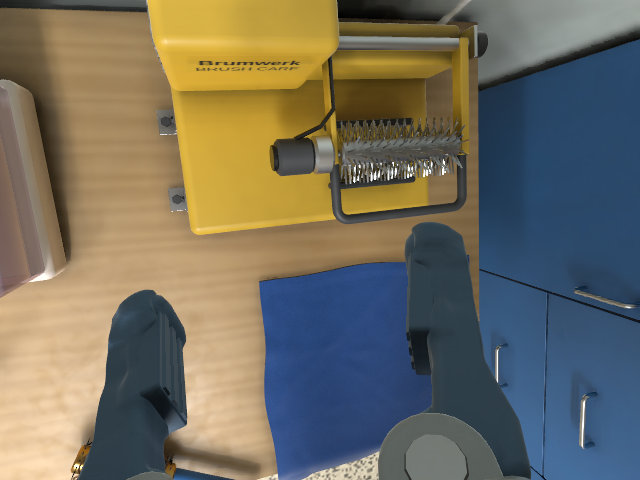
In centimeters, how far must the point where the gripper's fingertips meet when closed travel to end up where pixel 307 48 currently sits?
23.4

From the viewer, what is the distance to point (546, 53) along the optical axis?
0.785 m

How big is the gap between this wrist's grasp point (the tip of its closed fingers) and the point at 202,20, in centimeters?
23.2

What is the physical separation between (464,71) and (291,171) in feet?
0.677

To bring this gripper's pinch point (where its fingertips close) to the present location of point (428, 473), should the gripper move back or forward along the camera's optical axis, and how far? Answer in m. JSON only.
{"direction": "back", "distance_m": 0.065}

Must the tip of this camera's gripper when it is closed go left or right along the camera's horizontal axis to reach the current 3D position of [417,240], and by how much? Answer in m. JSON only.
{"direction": "right", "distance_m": 0.036}

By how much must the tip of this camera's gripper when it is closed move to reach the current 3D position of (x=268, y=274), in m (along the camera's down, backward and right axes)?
(0.032, -0.390, -0.059)

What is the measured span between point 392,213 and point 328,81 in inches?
5.57

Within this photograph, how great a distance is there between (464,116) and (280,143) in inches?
7.71

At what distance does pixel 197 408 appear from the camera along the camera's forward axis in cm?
51.2

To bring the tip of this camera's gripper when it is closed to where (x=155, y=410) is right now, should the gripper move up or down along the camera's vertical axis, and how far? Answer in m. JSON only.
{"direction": "down", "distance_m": 0.026}

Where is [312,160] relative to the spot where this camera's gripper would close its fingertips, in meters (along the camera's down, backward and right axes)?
(-0.086, -0.227, 0.003)

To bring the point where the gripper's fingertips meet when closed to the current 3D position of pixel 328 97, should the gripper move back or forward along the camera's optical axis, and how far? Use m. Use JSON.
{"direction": "forward", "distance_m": 0.232}

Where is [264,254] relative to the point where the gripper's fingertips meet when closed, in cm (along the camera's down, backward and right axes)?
(0.5, -38.4, -6.4)

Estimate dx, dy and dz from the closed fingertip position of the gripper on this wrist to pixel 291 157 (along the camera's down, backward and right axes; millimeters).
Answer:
(-88, -221, -16)

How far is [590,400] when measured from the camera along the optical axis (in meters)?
0.828

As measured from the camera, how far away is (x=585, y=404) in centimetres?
80.3

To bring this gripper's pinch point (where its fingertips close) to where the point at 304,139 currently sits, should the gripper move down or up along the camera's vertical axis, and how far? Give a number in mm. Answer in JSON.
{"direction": "up", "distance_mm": 106}

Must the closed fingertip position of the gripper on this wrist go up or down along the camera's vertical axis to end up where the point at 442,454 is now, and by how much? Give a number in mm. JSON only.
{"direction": "down", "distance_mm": 19}

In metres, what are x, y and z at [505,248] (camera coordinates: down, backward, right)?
(0.022, -1.014, 0.491)
